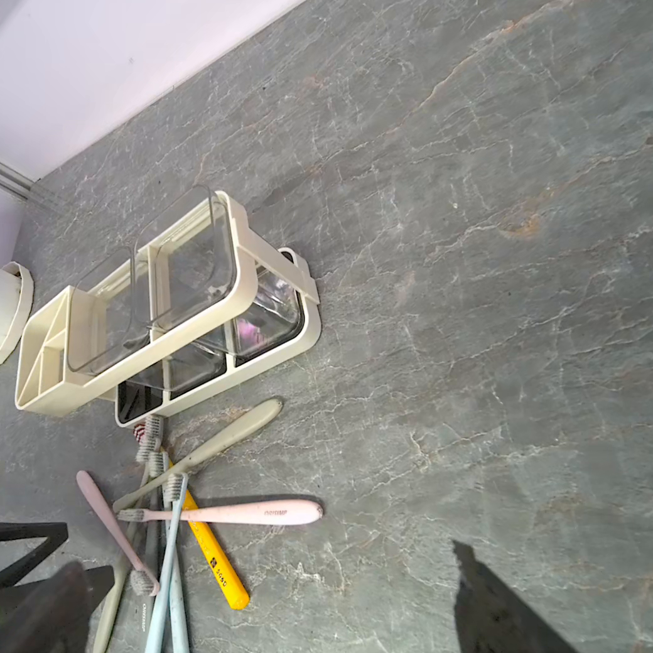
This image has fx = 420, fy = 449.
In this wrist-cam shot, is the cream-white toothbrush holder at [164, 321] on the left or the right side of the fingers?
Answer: Left
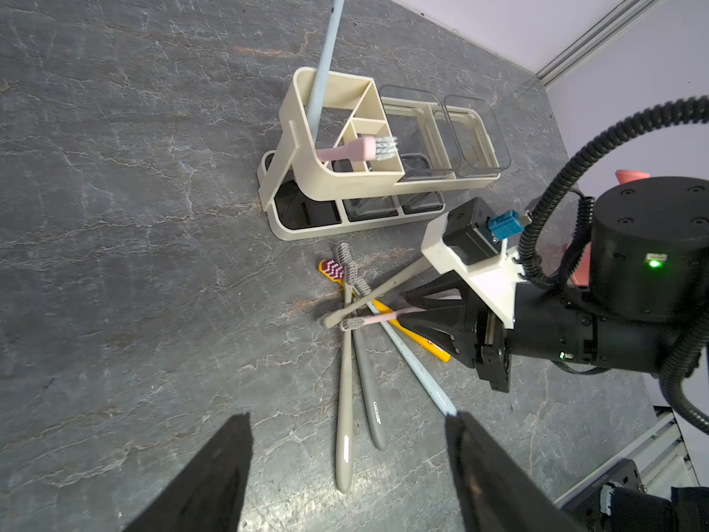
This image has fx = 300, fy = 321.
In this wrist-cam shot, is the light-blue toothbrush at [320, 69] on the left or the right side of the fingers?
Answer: Left
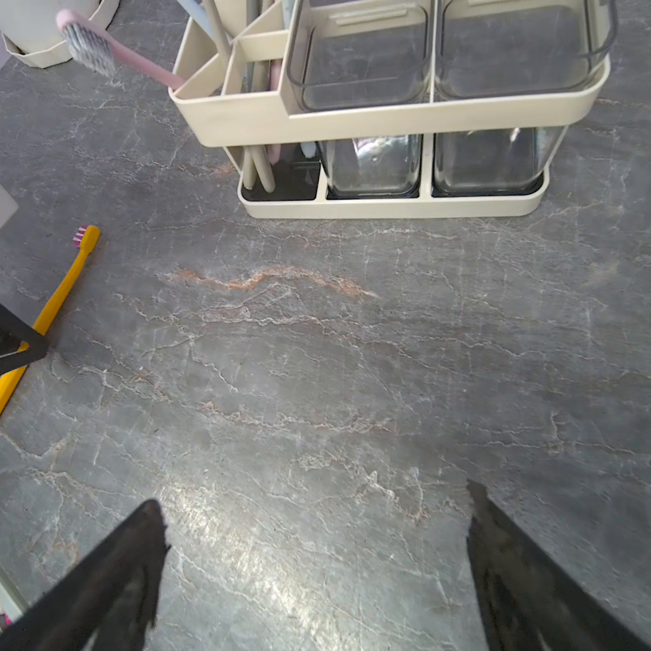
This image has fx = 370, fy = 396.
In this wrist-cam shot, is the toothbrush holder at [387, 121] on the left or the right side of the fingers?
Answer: Right
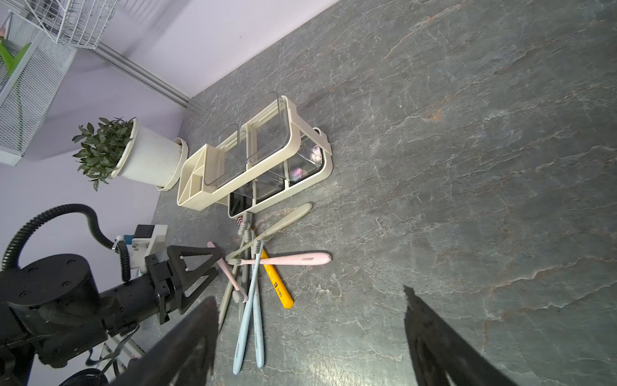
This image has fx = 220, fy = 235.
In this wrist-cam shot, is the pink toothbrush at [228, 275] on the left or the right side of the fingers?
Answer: Left
